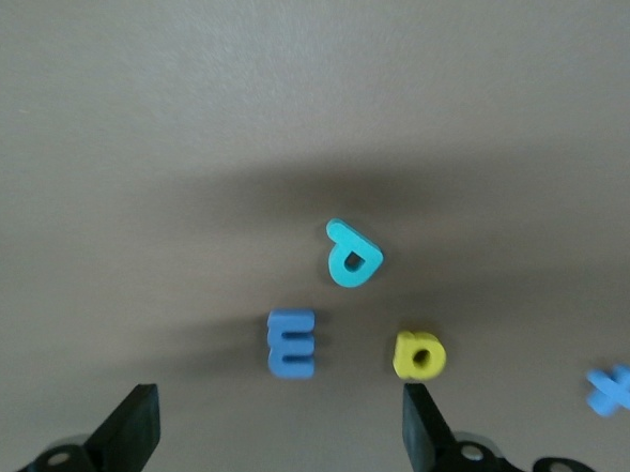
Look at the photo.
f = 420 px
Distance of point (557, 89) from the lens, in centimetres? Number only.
18.8
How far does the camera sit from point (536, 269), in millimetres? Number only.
211
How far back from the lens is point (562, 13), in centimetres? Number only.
18.0
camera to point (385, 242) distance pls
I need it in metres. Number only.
0.206
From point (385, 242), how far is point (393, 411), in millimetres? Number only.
99
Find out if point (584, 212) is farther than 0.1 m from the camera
Yep
